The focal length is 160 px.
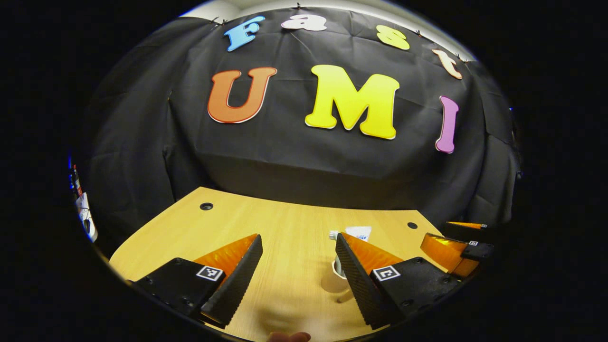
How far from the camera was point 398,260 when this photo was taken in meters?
0.076

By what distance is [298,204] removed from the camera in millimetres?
531

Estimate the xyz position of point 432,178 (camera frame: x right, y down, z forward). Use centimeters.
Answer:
(58.0, 3.2, 49.0)

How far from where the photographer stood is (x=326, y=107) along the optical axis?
45.7 cm

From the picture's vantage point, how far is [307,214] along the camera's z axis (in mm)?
472

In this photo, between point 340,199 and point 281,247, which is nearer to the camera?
point 281,247

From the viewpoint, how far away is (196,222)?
1.042 ft

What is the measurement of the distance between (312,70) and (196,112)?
19.46 inches

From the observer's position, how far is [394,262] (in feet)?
0.245

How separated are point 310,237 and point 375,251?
294mm

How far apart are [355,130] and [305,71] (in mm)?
312

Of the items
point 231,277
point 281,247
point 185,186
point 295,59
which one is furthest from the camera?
point 185,186

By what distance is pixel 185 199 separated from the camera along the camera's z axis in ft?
1.321

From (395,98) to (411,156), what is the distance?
0.855 feet

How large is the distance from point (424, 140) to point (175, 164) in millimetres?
1096

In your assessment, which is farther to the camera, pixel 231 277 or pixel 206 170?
pixel 206 170

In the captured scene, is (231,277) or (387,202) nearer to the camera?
(231,277)

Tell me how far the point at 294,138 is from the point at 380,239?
452 millimetres

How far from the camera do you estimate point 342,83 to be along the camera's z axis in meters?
0.429

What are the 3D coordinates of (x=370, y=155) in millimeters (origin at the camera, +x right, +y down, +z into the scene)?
(232, -67, 482)

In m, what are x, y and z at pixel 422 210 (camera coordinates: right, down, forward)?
(0.581, 0.209, 0.545)

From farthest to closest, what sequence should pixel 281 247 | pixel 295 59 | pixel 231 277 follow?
pixel 295 59 > pixel 281 247 > pixel 231 277

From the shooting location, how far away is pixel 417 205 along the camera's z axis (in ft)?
1.764
